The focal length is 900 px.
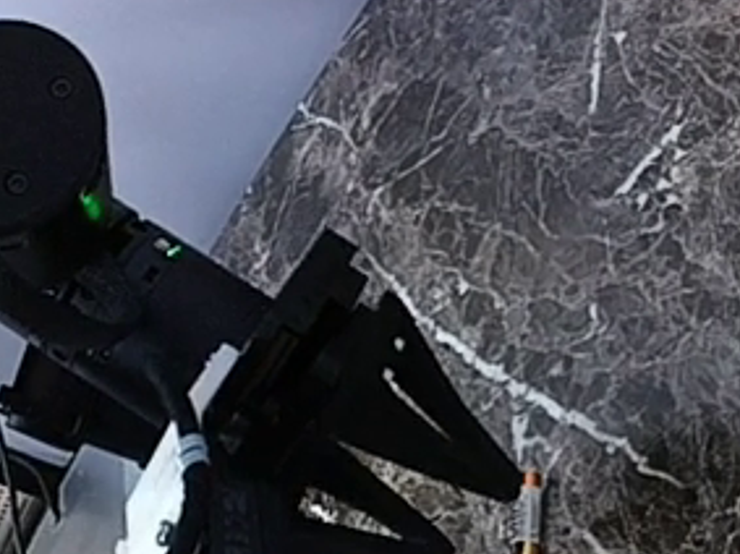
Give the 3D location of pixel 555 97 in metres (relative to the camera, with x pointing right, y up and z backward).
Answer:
(0.089, 0.087, -0.422)

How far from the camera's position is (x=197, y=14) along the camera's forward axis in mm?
718

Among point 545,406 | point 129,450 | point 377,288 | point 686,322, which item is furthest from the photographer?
point 129,450

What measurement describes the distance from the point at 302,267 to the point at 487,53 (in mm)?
278

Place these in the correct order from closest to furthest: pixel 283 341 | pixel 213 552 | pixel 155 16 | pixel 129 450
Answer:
pixel 213 552, pixel 283 341, pixel 129 450, pixel 155 16

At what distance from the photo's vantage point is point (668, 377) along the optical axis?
29.3 cm

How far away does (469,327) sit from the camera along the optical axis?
40.4cm

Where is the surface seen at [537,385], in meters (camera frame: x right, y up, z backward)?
(0.066, -0.043, -0.348)

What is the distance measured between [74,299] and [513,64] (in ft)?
0.96

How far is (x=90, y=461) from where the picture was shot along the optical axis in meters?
0.83

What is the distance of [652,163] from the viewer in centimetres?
34.3

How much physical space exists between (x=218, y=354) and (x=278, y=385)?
0.02 meters

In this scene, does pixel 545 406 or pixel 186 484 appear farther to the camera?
pixel 545 406

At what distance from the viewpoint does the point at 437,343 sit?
16.48 inches

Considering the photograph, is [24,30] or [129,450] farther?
[129,450]

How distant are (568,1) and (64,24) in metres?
0.44

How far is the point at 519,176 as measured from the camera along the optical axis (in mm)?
421

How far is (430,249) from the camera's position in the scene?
0.46 metres

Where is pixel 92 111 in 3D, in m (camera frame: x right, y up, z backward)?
(-0.067, 0.040, -0.207)

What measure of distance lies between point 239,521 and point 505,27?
14.20 inches

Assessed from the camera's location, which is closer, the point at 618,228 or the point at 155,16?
the point at 618,228

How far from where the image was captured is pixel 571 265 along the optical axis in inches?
14.22

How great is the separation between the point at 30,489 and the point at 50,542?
6.4 cm
